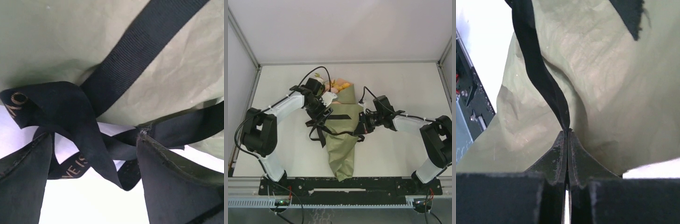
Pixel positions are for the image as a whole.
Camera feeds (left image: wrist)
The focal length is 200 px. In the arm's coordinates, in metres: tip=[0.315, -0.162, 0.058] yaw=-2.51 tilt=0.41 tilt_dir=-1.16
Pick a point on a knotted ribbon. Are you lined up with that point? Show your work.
Knotted ribbon: pixel (69, 112)
Spot straight below the gripper: (93, 136)
Error right in the image ≈ -0.015 m
Error up in the image ≈ 0.025 m
Image right, in the arm's axes = (cos(yaw), sin(yaw)) = (cos(-2.51), sin(-2.51)) = (-0.807, -0.590)
Image up, in the arm's axes = (-sin(yaw), cos(yaw)) = (0.590, -0.807)
Move = error right · image right + error up · image up = -0.015 · (-0.807, -0.590) + 0.025 · (0.590, -0.807) = (0.027, -0.011) m
New position = tip + move = (0.315, -0.162) + (0.027, -0.011) = (0.342, -0.173) m
Distance to move = √(0.027² + (-0.011)²) = 0.029 m
Lined up (within 0.02 m)? 0.029 ≥ 0.02, so no
